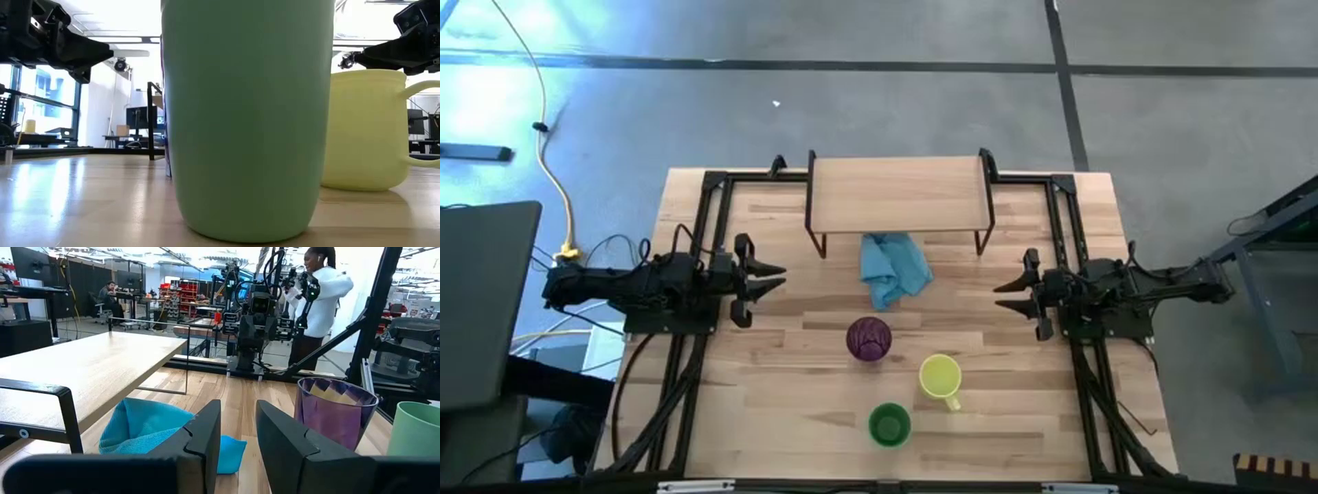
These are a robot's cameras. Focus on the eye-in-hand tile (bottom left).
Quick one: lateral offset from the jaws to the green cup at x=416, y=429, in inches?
right by 9.9 in
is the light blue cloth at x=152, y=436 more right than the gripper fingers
no
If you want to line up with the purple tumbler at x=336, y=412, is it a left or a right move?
right
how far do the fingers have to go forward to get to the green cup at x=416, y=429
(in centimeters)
15.6 cm
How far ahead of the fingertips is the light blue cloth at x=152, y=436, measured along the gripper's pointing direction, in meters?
0.188 m
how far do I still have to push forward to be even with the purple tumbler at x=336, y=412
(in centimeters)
11.4 cm
